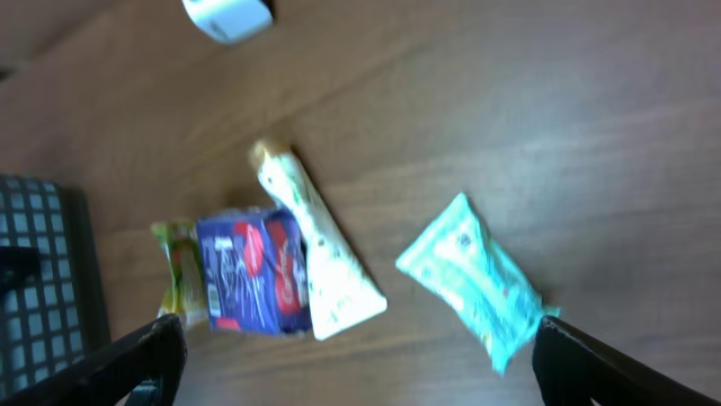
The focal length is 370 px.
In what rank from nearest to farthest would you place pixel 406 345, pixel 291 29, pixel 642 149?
1. pixel 642 149
2. pixel 406 345
3. pixel 291 29

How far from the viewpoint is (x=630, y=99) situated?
0.929ft

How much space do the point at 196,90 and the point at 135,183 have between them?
18.1 centimetres

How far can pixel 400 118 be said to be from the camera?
0.368m

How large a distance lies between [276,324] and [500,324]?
7.98 inches

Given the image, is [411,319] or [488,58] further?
[411,319]

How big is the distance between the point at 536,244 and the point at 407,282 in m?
0.123

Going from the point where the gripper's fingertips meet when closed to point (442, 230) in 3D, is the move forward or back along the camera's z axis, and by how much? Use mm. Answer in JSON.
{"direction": "forward", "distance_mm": 231}

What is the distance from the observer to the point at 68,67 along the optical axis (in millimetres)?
658

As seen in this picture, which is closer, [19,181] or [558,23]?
[558,23]

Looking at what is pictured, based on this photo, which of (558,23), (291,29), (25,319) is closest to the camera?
(558,23)

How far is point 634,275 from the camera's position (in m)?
0.279

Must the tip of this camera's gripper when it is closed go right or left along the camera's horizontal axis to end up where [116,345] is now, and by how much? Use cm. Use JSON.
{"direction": "left", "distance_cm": 4.9}

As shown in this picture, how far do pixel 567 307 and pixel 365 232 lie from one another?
0.192m

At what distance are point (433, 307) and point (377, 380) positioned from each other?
0.100 m

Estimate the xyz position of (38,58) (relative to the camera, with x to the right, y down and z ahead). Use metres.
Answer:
(-0.621, -0.279, 0.707)

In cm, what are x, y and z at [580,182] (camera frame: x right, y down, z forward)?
(18.3, -1.6, 29.7)

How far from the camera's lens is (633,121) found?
0.282 meters

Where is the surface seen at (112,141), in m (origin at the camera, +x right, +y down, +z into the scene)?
(-0.400, -0.097, 0.591)

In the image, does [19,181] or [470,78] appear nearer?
[470,78]

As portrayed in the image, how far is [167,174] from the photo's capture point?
52.5cm

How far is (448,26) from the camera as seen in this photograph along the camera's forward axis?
34.9 centimetres

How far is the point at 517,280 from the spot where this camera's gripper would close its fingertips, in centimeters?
23.6

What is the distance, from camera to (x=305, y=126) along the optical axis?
42.0cm

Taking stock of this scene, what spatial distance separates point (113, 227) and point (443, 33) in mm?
567

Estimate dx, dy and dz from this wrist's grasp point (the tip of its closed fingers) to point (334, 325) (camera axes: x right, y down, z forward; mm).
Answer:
(-23, 87, 264)

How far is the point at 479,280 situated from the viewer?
303 mm
